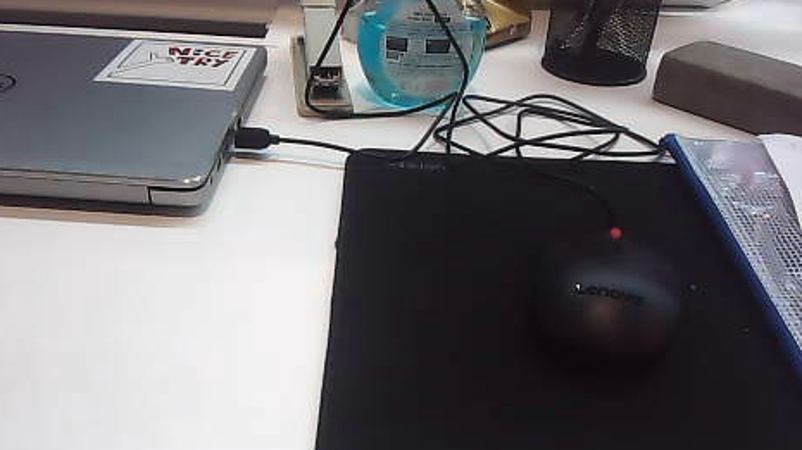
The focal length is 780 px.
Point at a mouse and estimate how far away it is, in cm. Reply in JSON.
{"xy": [606, 290], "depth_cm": 31.9}
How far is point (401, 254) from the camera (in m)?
0.39
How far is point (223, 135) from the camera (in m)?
0.45
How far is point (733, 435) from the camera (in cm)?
29.7
